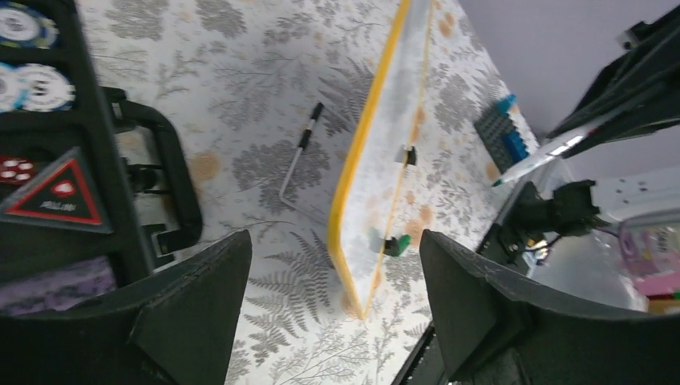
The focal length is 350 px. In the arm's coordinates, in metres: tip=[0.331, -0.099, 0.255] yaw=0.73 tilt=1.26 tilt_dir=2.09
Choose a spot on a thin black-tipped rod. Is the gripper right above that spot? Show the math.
Thin black-tipped rod: pixel (301, 147)
Where the gripper would land: (208, 279)
Error right in the image ≈ 0.091 m
Error up in the image ≈ 0.166 m
Image right, in the arm's axes = (cos(yaw), sin(yaw)) = (cos(0.73), sin(0.73)) = (0.745, 0.667)
Image up, in the arm's axes = (-sin(yaw), cos(yaw)) = (-0.667, 0.745)
Move = error right * image right + error up * image up = 0.091 * (0.745, 0.667) + 0.166 * (-0.667, 0.745) = (-0.043, 0.184) m
Target = tip + move = (0.331, -0.099) + (-0.043, 0.184) = (0.288, 0.085) m
Length of the move = sqrt((-0.043)^2 + 0.184^2) = 0.189 m
Lined up (within 0.02 m)? 0.189 >= 0.02, so no
